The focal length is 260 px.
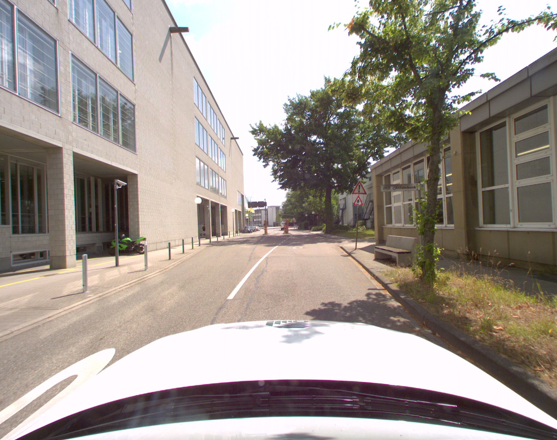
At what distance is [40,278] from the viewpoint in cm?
860

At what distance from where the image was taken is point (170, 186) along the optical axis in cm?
2066

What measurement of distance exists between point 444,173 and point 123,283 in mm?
11912

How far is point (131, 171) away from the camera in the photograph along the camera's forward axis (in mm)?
15157

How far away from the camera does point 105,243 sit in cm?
1665

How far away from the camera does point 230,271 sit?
28.3 feet

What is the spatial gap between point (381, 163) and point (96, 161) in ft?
48.6

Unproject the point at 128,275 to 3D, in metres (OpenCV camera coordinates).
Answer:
(-4.93, 1.80, 8.67)

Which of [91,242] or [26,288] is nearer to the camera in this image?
[26,288]

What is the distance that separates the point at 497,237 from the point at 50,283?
13.2 meters

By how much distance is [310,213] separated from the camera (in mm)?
63655

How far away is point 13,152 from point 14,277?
17.4 ft

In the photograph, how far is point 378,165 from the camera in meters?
15.3

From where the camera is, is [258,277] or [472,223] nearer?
[258,277]

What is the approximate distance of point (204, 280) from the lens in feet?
24.1

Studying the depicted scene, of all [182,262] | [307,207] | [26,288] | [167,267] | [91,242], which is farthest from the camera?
[307,207]

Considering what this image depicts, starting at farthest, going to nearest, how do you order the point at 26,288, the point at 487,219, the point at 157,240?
the point at 157,240
the point at 487,219
the point at 26,288

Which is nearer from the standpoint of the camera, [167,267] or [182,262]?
[167,267]

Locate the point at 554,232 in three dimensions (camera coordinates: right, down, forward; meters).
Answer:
(6.50, 0.29, 5.97)

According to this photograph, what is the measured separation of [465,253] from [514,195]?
7.42 feet

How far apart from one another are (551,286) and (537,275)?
1.09 m

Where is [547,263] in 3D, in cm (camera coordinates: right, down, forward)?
(655, 104, 617)

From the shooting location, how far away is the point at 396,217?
14.8 m
